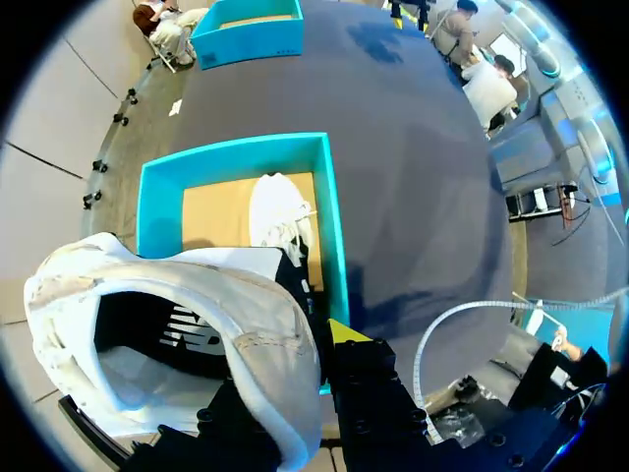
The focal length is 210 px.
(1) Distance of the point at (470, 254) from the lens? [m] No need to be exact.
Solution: 0.43 m
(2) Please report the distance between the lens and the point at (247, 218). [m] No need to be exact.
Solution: 0.38 m
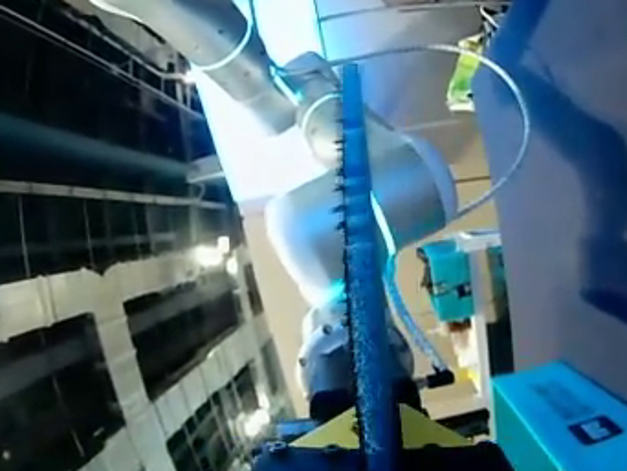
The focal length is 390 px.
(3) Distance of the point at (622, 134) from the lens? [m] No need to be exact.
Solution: 0.32 m
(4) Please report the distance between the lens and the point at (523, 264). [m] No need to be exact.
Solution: 0.73 m
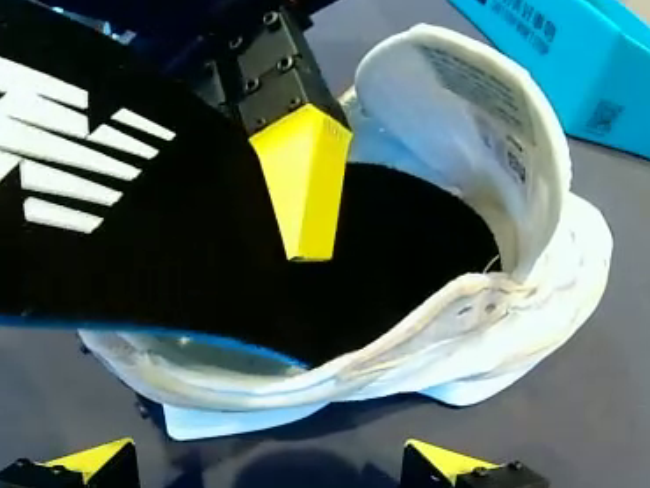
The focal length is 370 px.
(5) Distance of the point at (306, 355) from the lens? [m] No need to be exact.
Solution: 0.10 m
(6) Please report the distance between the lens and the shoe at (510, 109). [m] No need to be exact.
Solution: 0.08 m
